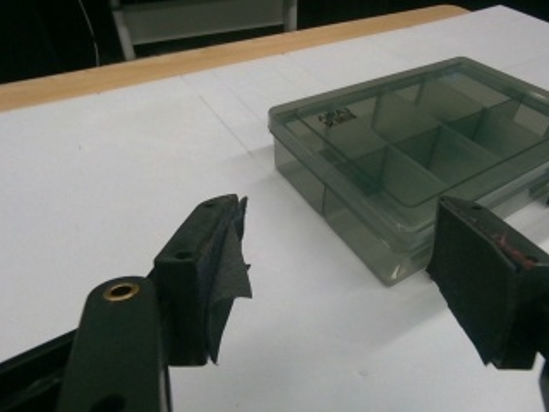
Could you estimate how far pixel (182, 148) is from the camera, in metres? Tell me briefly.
The camera is separated from pixel (182, 148) by 0.297 metres.
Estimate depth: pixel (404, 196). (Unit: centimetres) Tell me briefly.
Measured from the camera, pixel (404, 196) is 18.6 centimetres away.
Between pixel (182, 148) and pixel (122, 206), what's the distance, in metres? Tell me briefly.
The actual distance between pixel (182, 148) and pixel (122, 206) is close to 0.071 metres.
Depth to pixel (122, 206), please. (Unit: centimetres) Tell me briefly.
Pixel (122, 206) appears at a camera distance of 25.0 centimetres.
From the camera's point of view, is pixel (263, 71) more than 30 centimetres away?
yes
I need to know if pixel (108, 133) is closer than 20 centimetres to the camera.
no
